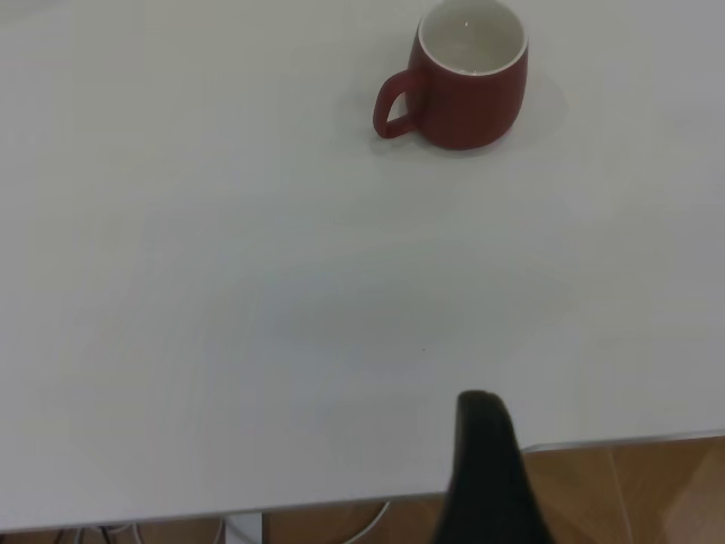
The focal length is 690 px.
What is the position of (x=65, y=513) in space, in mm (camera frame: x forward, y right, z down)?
(435, -189, 145)

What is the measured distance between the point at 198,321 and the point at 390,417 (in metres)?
0.151

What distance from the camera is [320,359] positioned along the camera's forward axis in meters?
0.473

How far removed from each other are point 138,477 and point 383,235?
0.769ft

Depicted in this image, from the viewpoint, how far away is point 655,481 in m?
1.225

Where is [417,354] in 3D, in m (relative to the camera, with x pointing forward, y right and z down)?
(0.473, 0.032, 0.051)

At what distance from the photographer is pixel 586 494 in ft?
3.997

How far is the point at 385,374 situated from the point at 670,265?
217 mm

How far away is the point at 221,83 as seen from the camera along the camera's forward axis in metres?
0.587

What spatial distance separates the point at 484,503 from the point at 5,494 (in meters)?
0.442

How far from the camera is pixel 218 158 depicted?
1.812ft

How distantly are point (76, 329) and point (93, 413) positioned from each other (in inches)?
2.52

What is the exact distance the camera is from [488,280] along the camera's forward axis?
1.626 ft

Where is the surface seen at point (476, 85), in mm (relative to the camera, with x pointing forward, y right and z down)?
(484, 74, -136)

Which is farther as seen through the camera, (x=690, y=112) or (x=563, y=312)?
(x=690, y=112)

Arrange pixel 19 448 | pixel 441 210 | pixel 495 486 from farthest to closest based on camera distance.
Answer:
1. pixel 441 210
2. pixel 19 448
3. pixel 495 486

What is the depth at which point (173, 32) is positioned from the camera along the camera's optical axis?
61.3 centimetres

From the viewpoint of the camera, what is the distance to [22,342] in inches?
19.14

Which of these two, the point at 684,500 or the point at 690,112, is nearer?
the point at 690,112

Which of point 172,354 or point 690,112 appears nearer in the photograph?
point 172,354

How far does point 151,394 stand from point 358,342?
0.143m

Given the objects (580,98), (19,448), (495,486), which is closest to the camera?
(495,486)

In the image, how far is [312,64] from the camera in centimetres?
59.4
